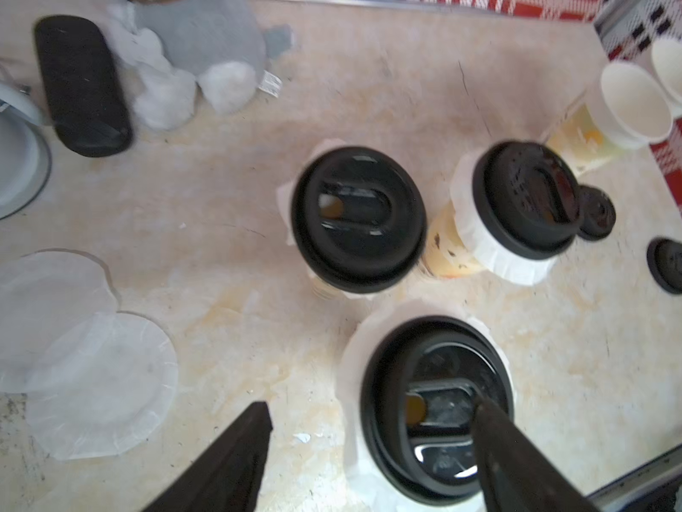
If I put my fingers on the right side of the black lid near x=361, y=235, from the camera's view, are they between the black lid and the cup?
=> yes
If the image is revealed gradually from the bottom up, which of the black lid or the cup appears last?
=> the cup
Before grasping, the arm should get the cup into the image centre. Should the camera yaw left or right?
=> right
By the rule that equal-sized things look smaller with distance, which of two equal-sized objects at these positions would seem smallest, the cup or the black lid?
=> the cup
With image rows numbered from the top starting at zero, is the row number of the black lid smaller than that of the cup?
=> no
